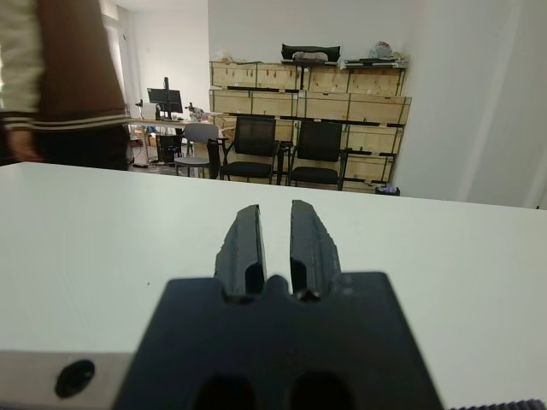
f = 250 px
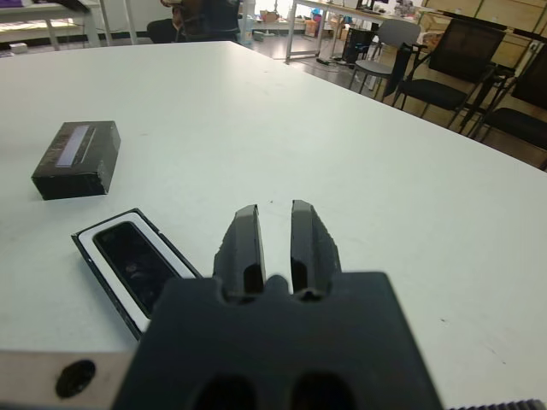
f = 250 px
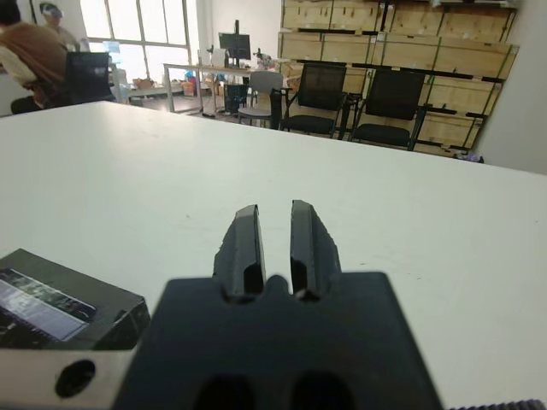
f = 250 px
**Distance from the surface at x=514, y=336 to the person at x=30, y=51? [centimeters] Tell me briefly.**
Roughly 305cm.

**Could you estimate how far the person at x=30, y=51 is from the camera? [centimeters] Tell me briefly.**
About 186cm.

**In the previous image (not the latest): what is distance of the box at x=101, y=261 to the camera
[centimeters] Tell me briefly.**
Estimated at 18cm.

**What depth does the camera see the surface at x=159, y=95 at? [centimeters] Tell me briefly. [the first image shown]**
Depth: 379cm.

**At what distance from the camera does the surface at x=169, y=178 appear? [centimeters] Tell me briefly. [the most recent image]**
37cm from the camera.

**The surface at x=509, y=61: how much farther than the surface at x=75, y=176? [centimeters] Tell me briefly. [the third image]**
Around 202cm deeper.

